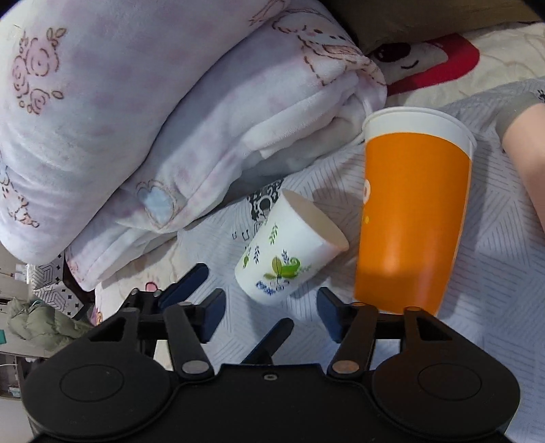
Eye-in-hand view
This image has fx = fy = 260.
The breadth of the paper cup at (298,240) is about 55 millimetres.
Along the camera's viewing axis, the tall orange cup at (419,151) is 122 millimetres out.
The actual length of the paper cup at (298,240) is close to 86 millimetres.
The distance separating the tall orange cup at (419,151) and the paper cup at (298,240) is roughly 97 millimetres.
